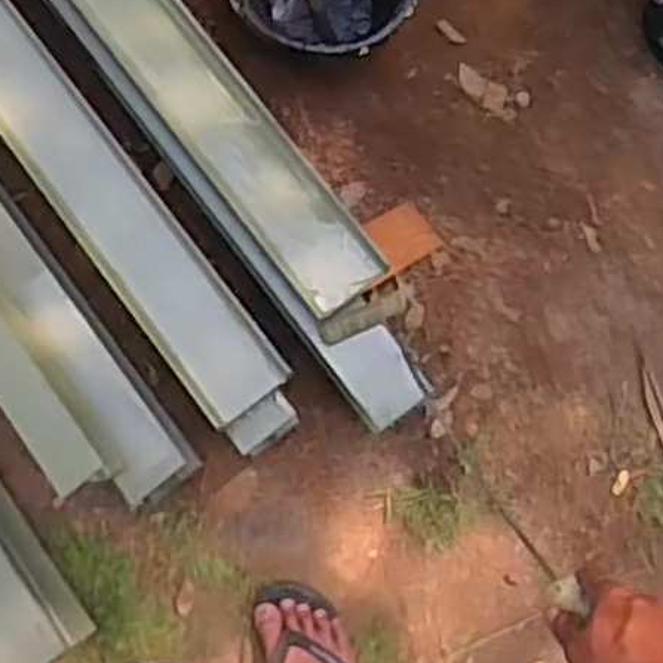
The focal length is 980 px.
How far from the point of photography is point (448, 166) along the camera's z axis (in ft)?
4.53

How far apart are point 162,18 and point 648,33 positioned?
730mm

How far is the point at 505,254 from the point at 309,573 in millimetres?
500

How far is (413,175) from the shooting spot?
1372 mm

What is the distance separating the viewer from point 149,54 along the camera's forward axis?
1105 millimetres

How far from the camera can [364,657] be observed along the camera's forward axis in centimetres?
130.1

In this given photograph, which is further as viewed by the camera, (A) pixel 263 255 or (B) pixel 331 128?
(B) pixel 331 128

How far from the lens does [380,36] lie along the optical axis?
1254 millimetres

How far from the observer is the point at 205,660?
1294mm

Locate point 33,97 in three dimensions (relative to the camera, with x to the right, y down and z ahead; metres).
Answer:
(-0.331, -0.262, 1.076)

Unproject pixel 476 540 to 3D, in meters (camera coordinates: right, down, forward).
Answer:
(0.190, 0.270, 1.316)

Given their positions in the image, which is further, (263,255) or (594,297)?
(594,297)

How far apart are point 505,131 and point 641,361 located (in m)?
0.37

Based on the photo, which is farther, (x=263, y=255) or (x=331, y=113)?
(x=331, y=113)

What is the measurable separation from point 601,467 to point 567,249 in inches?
11.67

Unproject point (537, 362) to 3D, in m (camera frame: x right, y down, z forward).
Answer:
(0.280, 0.040, 1.341)

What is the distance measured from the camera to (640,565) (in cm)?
131.0

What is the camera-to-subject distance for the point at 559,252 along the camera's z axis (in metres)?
1.35

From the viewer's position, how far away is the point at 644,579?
1.31 meters

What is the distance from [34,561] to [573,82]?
0.96m

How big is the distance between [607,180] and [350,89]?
1.263 feet
